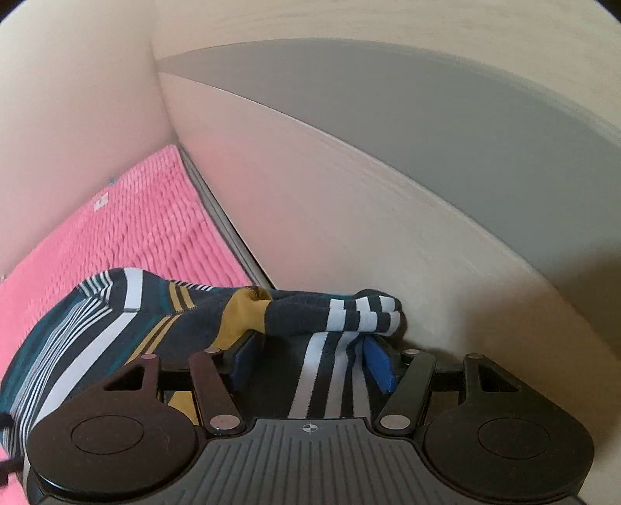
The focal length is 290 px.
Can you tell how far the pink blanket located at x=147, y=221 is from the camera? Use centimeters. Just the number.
70.1
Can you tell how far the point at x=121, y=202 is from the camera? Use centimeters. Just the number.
82.3
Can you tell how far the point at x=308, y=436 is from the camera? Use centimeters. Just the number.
5.5
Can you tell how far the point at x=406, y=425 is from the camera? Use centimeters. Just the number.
5.6
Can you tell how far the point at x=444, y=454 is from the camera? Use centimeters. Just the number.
4.5
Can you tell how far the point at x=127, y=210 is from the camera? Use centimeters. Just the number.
77.1
